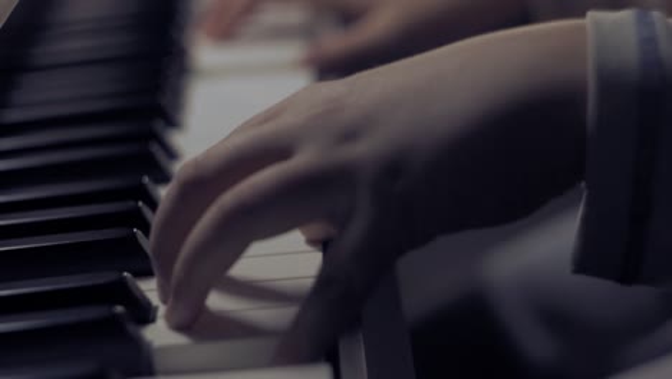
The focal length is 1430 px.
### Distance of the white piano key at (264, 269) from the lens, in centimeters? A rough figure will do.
About 38 centimetres

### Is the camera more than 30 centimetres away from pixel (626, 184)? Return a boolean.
True

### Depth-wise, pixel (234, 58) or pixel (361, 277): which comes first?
Pixel (361, 277)

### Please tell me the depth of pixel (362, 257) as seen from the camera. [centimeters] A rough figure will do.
About 35 centimetres

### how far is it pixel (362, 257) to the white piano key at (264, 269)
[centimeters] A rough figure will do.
About 4 centimetres

